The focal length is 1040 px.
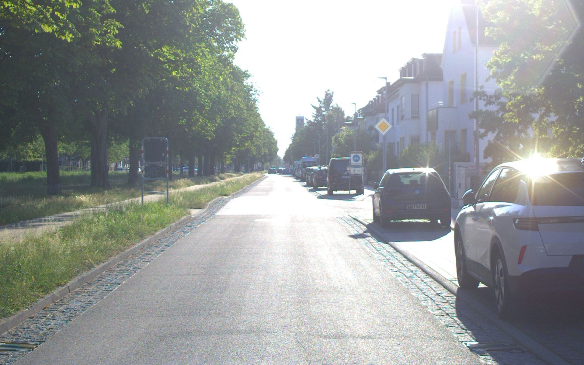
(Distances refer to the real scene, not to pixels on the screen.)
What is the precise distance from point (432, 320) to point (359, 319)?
791mm

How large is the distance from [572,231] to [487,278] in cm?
223

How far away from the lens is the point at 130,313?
11.2 m

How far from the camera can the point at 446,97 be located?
7128 cm

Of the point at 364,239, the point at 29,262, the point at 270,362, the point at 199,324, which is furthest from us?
the point at 364,239

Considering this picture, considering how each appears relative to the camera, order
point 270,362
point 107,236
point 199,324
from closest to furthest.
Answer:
point 270,362
point 199,324
point 107,236

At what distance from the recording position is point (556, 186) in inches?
402

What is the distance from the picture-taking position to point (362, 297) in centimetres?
1259

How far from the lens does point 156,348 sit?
29.8 ft

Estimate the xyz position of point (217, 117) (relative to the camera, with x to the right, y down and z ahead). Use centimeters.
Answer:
(-476, -398, 6823)

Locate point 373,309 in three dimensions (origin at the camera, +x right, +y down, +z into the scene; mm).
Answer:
(940, 1461, 11767)

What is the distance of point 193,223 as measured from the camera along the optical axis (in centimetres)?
2729

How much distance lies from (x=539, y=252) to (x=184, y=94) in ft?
158

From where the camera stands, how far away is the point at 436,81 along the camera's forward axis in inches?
2802

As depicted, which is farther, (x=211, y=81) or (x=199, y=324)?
(x=211, y=81)

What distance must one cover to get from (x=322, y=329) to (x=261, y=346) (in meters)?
1.21

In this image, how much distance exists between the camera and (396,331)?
1019 cm

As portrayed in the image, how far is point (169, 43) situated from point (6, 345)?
3648 cm

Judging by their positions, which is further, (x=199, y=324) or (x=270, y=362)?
(x=199, y=324)

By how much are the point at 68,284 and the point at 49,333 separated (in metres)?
3.05

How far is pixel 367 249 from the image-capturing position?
19725 mm

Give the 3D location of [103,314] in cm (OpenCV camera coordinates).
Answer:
(-200, 145, 1118)

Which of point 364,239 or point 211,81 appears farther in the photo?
point 211,81
